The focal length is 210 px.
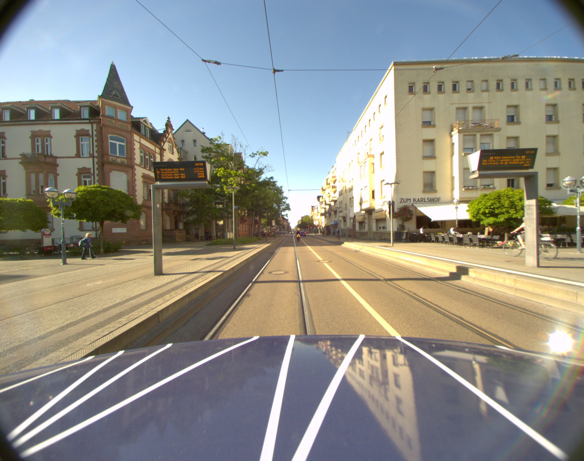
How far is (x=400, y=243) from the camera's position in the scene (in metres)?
18.9

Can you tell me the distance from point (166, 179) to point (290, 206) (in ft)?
183

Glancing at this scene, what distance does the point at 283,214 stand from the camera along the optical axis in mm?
61764

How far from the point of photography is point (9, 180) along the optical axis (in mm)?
21778

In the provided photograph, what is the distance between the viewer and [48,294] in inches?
215

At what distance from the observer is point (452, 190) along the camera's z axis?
69.4 feet

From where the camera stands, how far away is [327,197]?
6947cm

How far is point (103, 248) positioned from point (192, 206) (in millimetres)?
15972

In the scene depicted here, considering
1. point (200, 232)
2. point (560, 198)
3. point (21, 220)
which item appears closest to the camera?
point (21, 220)

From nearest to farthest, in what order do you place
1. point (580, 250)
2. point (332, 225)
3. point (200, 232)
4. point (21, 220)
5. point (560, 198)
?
point (580, 250) < point (21, 220) < point (560, 198) < point (200, 232) < point (332, 225)

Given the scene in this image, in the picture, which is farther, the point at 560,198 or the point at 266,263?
the point at 560,198

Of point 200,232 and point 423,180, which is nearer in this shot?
point 423,180

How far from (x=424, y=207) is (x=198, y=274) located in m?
21.4

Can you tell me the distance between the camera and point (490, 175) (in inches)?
237

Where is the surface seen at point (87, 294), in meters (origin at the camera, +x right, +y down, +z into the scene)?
(-5.19, 1.55, 5.17)

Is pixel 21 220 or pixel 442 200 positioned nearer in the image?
pixel 21 220

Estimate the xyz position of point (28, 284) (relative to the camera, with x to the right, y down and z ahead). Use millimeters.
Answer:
(-9374, 1816, 7260)

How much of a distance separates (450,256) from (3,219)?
28697 millimetres

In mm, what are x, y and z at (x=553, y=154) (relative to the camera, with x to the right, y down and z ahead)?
(26681, -7973, 20985)

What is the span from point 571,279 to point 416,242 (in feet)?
50.1

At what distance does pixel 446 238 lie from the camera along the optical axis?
628 inches

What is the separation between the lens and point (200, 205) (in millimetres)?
31398

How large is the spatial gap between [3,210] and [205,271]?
1935cm
